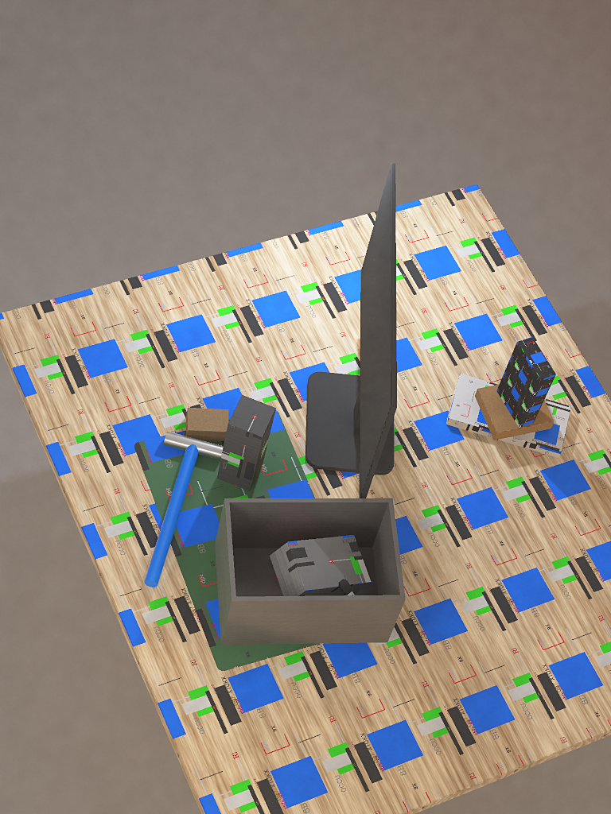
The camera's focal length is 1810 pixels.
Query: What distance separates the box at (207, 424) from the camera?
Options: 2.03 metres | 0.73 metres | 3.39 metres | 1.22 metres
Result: 3.39 metres
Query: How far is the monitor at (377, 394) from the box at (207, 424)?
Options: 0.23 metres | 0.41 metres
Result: 0.41 metres
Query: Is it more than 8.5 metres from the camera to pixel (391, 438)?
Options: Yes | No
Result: No
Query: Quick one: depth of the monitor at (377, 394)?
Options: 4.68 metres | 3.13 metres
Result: 3.13 metres
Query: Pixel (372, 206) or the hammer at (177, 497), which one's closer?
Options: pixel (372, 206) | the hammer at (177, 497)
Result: the hammer at (177, 497)
